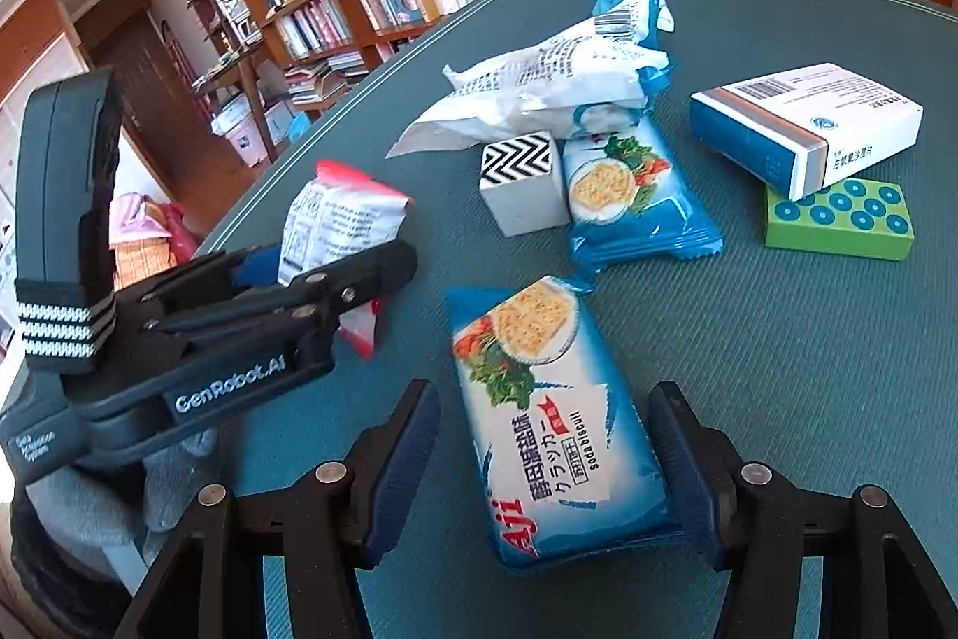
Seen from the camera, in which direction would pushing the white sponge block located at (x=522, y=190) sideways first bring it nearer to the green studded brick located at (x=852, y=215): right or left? right
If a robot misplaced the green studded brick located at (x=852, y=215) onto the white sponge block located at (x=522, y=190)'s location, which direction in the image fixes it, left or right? right
